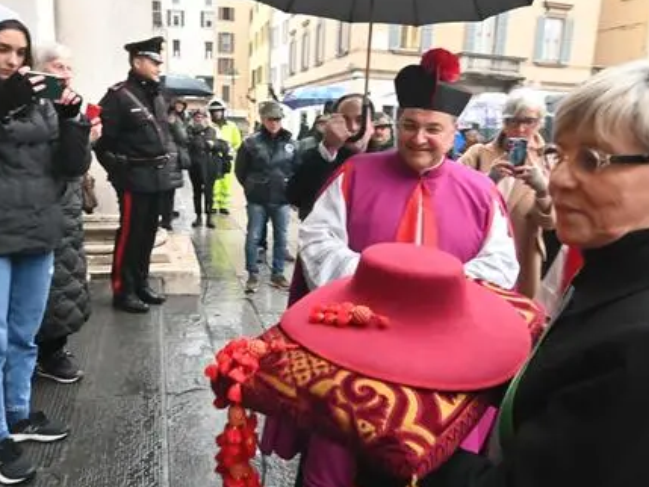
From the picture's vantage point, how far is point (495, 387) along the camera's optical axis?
131 cm

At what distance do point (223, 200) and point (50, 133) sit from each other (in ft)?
33.3

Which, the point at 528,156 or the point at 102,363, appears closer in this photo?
the point at 528,156

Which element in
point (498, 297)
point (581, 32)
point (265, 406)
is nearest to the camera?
point (265, 406)

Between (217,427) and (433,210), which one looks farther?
(217,427)

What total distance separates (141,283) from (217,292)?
1.08 meters

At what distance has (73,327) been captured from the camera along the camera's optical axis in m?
3.83

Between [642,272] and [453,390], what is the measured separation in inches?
16.3

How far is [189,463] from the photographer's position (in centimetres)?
319

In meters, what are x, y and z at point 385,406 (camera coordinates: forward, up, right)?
(1.16, -0.31, 0.11)

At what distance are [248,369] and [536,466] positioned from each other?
0.58 metres

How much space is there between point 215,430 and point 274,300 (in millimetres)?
2819

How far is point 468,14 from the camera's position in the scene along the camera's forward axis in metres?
3.24

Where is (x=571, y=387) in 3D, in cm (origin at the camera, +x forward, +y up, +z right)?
(106, -25, 42)

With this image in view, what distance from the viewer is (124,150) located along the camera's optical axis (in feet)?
16.6

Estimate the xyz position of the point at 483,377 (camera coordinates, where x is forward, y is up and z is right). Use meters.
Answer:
(1.28, -0.28, 0.33)

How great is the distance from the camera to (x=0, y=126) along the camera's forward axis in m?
2.60

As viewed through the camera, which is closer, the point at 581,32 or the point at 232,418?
the point at 232,418

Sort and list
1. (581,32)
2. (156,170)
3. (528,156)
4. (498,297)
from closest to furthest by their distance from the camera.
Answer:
(498,297) → (528,156) → (156,170) → (581,32)

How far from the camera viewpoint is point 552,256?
4.42 m

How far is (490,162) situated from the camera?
4.49 metres

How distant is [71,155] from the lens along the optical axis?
2.95 meters

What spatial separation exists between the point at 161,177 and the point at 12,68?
2.41 metres
